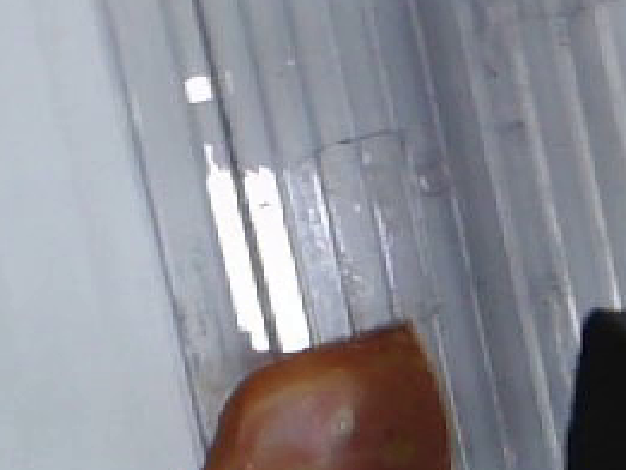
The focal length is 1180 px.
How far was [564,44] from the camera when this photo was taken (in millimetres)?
299

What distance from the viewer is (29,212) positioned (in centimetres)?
31.0

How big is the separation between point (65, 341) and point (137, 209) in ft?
0.133

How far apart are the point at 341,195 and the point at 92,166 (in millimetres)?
66

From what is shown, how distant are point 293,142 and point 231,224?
0.027m

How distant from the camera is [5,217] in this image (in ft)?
1.020

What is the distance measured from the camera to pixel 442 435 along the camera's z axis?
1.027 ft

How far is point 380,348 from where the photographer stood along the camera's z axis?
0.312m

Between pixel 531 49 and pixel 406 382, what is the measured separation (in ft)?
0.297

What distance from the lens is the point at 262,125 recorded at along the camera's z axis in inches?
12.00

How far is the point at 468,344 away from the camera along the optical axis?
0.315m

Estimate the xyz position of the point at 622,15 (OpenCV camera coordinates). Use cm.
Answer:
(7.7, -5.5, 29.7)

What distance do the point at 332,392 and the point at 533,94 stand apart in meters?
0.092

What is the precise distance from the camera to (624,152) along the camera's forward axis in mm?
304

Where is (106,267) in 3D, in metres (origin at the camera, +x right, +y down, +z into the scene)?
(-0.054, 0.009, 0.313)

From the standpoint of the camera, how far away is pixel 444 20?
298 millimetres

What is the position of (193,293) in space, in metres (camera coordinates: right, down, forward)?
(-0.032, 0.015, 0.314)

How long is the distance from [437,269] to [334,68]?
0.058 metres
